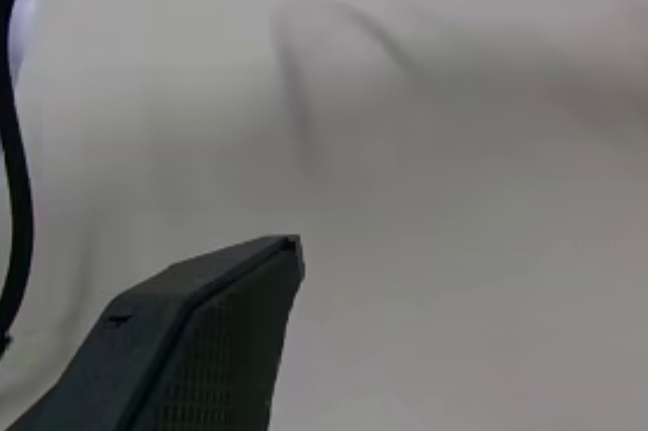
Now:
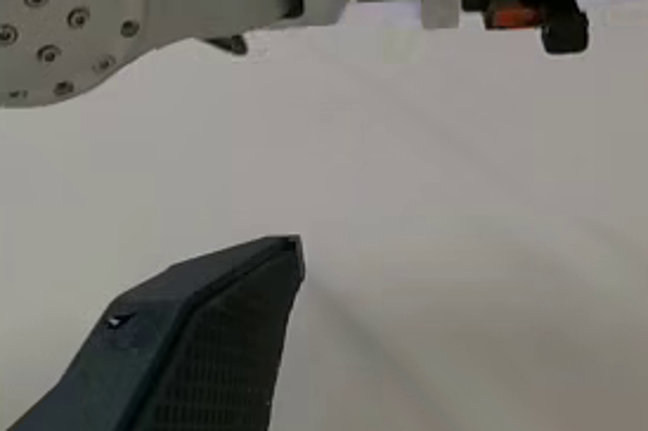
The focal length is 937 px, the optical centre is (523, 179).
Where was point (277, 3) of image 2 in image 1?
moved
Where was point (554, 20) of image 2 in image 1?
moved
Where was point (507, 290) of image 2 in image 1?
out of view
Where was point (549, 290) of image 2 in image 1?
out of view
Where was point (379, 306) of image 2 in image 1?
out of view
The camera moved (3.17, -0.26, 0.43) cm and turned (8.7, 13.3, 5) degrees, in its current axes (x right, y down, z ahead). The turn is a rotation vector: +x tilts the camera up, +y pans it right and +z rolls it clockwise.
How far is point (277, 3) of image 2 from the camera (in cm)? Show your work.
In image 1: it moved, so can't triangulate
Depth ≈ 25.5 cm
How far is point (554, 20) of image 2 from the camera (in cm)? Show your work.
In image 1: it moved, so can't triangulate
Depth ≈ 27.0 cm
